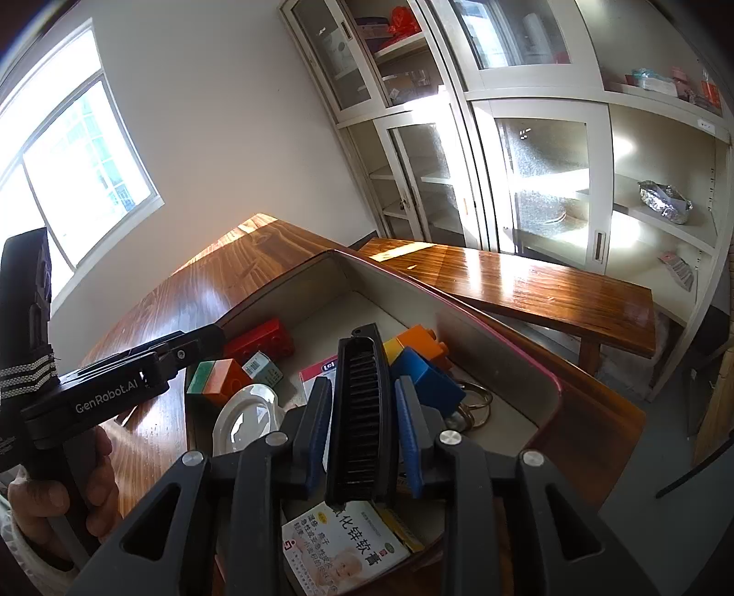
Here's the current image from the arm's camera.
I'd like to know the distance between point x=433, y=161 and point x=563, y=135. [inches]
23.6 inches.
From the camera, how far is point x=376, y=72? [inches]
32.4 inches.
How far does the camera sit from point x=291, y=91? [inches]
42.6 inches.
How far does the camera sit from point x=348, y=169? [inches]
56.6 inches.
Is it the case that point x=171, y=118 lies farther from the camera than point x=563, y=135?
Yes.
depth of point x=162, y=245
[inches]
43.2 inches.
Tell me the distance from the viewpoint to point x=433, y=161. [inches]
39.8 inches.
